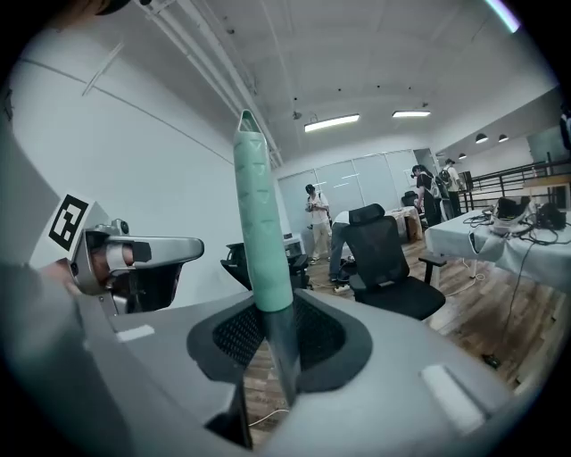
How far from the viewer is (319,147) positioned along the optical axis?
11.476 ft

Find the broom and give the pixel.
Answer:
[262,223]

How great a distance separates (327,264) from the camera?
282.0 centimetres

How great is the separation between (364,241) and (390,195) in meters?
3.19

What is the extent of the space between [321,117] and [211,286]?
13.448ft

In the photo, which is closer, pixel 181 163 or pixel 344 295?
pixel 181 163

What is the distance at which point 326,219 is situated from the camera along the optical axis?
3.03m

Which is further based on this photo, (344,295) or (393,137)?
(393,137)

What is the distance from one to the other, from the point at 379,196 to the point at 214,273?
4078 mm

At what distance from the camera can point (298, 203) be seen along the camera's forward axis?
3.74 meters

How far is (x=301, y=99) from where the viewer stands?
2.35m

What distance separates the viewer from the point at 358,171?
10.946 feet

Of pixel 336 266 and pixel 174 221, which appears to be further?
pixel 336 266

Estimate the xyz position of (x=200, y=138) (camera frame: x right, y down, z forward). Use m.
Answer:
(-0.940, -0.957, 1.223)

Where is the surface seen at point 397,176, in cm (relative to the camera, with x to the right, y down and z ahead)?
(324.1, -137.1, 308.3)

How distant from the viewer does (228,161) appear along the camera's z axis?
1.80 metres

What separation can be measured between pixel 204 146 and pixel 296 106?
2.49 metres

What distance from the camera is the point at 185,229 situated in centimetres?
89.9
